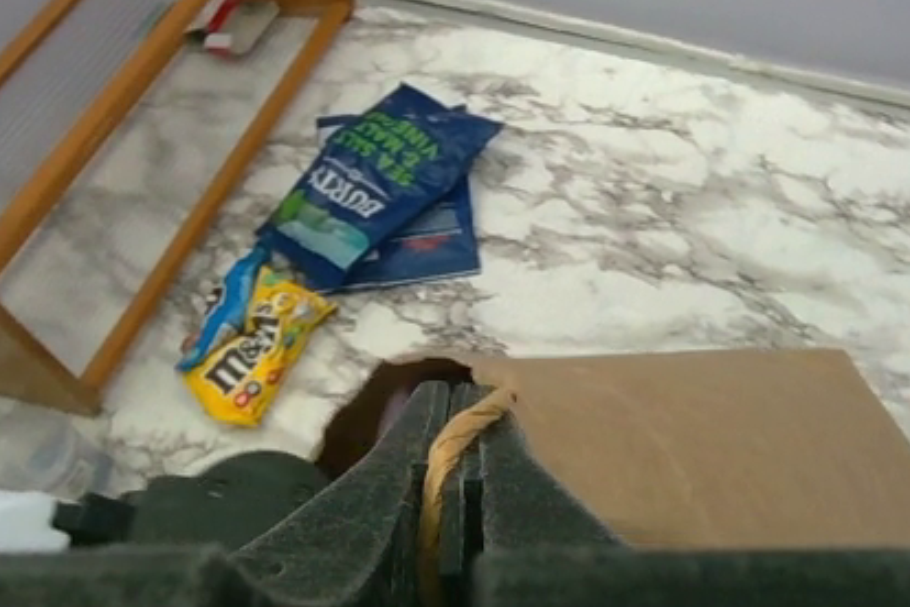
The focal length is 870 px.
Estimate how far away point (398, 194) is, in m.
0.675
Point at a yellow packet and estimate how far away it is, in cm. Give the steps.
Pixel: (238, 377)
Endpoints: (211, 415), (297, 285)
Apparent span = sqrt((297 - 211)**2 + (415 - 285)**2) = 156 px
True span ~ 11.0 cm
Distance = focal length * true span / apparent span = 870 * 11.0 / 156 = 61.3 cm
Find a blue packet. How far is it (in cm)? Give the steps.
Pixel: (398, 157)
Endpoints: (282, 255), (452, 109)
Apparent span = sqrt((452 - 282)**2 + (255 - 109)**2) = 224 px
True span ~ 18.2 cm
Distance = focal length * true span / apparent span = 870 * 18.2 / 224 = 70.7 cm
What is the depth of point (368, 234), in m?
0.654
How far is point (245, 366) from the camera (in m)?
0.609
